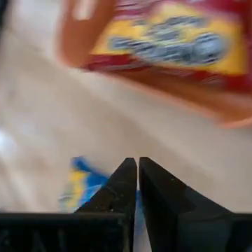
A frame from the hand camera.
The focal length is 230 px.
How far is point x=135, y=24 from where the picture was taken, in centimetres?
19.0
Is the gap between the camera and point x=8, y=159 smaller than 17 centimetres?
No
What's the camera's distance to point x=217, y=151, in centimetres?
19.2
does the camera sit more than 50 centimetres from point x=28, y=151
No
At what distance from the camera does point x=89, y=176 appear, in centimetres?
25.0
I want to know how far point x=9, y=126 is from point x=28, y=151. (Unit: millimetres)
96
